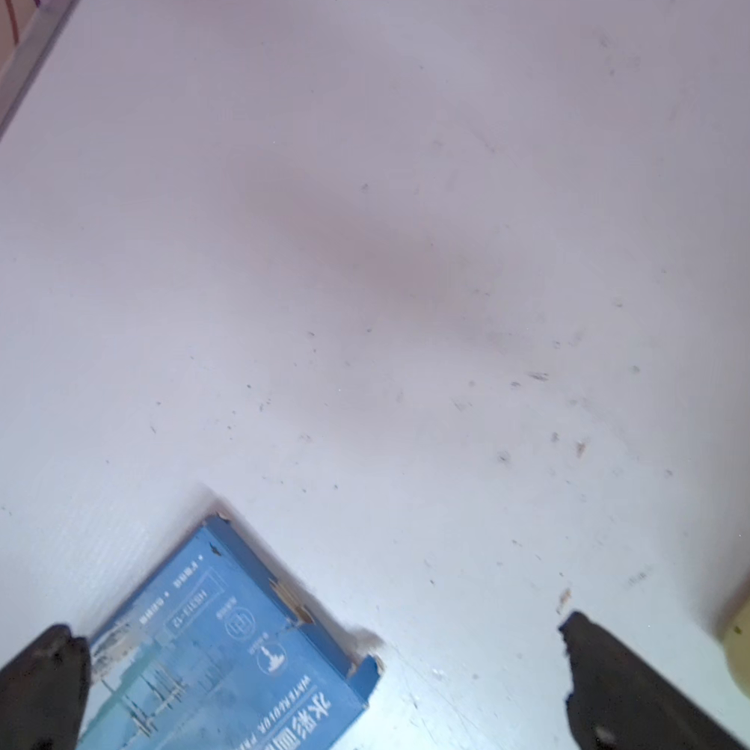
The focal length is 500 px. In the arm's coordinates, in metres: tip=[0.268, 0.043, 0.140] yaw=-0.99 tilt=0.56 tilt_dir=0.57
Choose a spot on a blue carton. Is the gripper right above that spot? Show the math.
Blue carton: at (229, 690)
Spot straight below the gripper: (315, 519)
Offset right in the picture ≈ -0.036 m
Offset up in the picture ≈ -0.062 m
Picture right, in the arm's axes = (cos(yaw), sin(yaw)) = (cos(-0.99), sin(-0.99)) = (0.549, -0.836)
Picture up, in the arm's axes = (-sin(yaw), cos(yaw)) = (0.836, 0.549)
Move = offset right × picture right + offset up × picture up = -0.036 × (0.549, -0.836) + (-0.062) × (0.836, 0.549) = (-0.072, -0.004) m
Target = tip + move = (0.268, 0.043) + (-0.072, -0.004) = (0.196, 0.039) m
Distance to move = √((-0.072)² + (-0.004)²) = 0.072 m
Lined up (within 0.02 m)? 0.072 ≥ 0.02, so no
